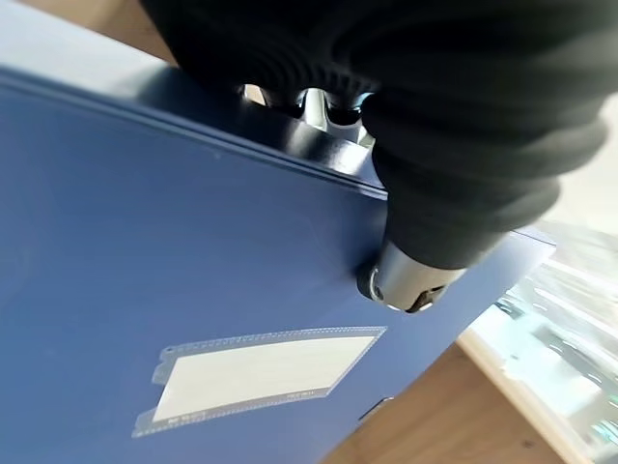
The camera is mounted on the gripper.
**Would you say the surface at <453, 253> sits under 5.9 inches away from the camera? Return a boolean.**
true

**What's farther from the viewpoint: the surface at <223, 427> or the surface at <328, 301>? Tell me briefly.**
Looks like the surface at <223, 427>.

**What distance is the surface at <221, 104> from the camera at? Tell me briefly.**
3.5 inches, roughly.

**What's the z-distance of the surface at <235, 38> from the camera? Tell me briefly.**
About 2.6 inches from the camera.

**What distance is the surface at <527, 209> from the camera at? Answer in a sentence.**
The surface at <527, 209> sits about 2.6 inches away.

**What's the distance from my viewpoint to the surface at <92, 153>? Tell me briefly.**
Approximately 2.8 inches.

